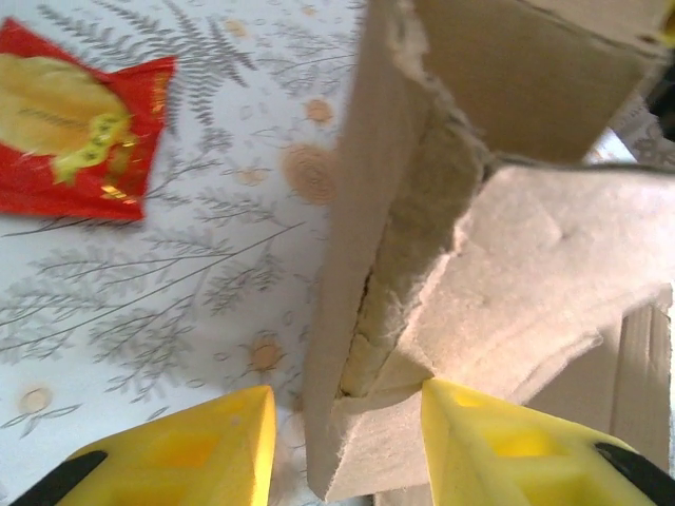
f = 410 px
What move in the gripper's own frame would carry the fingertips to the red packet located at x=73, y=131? 11.7 cm to the left, 4.3 cm up, 11.1 cm forward
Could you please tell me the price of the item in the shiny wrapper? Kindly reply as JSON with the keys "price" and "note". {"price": null, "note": "The price can't be told from this photo."}
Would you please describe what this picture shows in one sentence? Two yellow gripper fingers are near a worn cardboard box on a white surface with a leaf and plant pattern, with a red packet lying to the left.
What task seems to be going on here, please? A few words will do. Possibly gripping a cardboard box's edge
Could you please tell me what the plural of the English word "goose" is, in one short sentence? The plural of "goose" is "geese".
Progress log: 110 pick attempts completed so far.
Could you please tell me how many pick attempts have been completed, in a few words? 110 pick attempts
